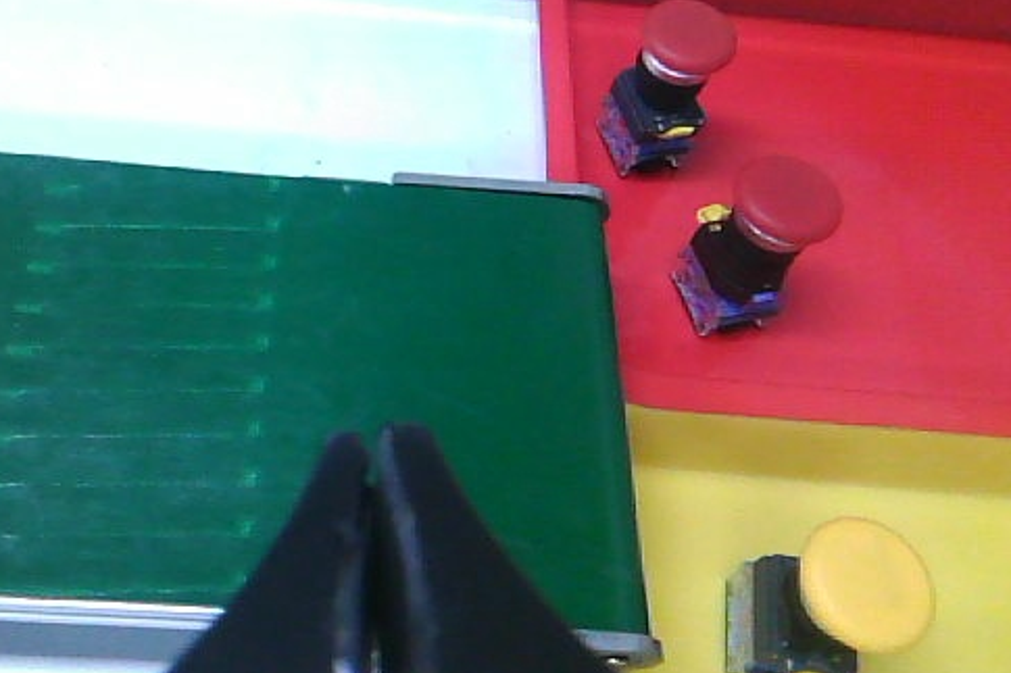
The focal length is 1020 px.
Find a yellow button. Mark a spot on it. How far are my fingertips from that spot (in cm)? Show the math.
Where the fingertips would meet: pixel (396, 512), depth ≈ 11.7 cm
Yellow button: pixel (866, 586), depth ≈ 29.4 cm
Forward = object depth - fingertip depth = 29.4 - 11.7 = 17.7 cm
Right of the fingertips ≈ 13.8 cm
Down from the fingertips ≈ 6.9 cm
Total distance = √(forward² + right² + down²) = √(17.7² + 13.8² + 6.9²) = 23.5 cm
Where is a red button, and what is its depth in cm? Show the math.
Location: (691, 36)
Edge pixels: (643, 37), (734, 37)
Size in the image = 734 - 643 = 91 px
True size ≈ 3.6 cm
Depth = focal length · true size / size in the image = 1020 · 3.6 / 91 = 40.4 cm
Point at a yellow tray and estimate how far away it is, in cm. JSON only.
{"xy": [732, 488], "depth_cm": 38.5}
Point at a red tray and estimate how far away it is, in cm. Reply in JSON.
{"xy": [889, 71], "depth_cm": 51.3}
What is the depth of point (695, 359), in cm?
41.3
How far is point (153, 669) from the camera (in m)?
0.34
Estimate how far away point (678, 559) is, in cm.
37.0
